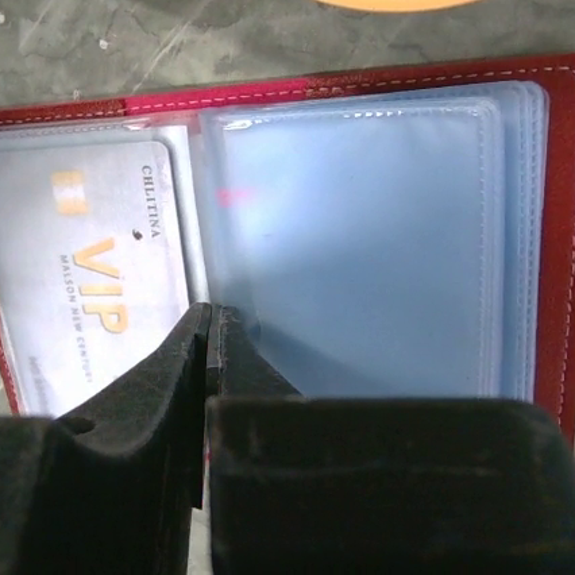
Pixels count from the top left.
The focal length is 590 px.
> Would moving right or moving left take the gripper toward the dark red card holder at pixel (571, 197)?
Right.
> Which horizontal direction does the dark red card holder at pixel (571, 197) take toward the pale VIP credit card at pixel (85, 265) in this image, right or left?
Left.
